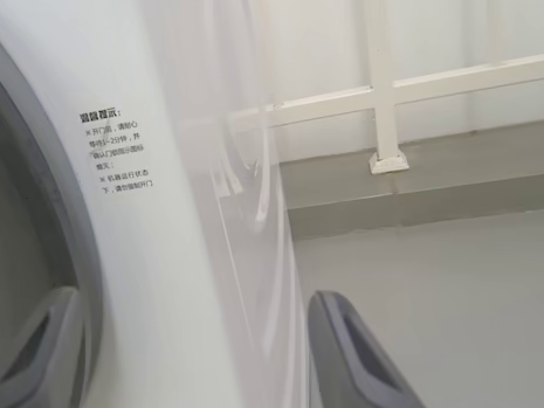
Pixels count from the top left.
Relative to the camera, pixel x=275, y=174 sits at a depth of 65 cm.
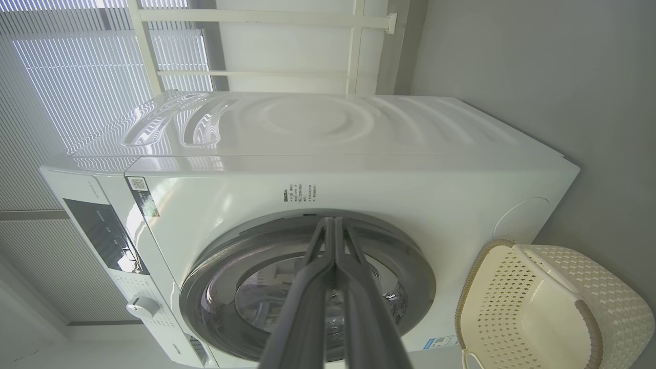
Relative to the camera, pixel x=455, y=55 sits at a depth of 72 cm.
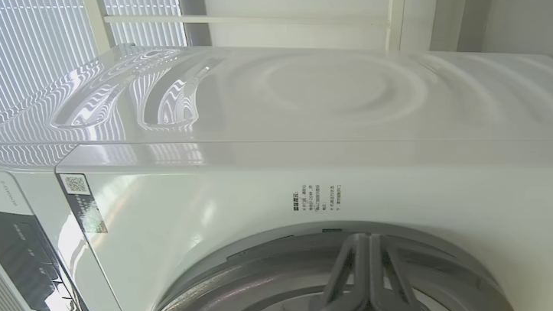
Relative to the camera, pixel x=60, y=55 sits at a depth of 125 cm.
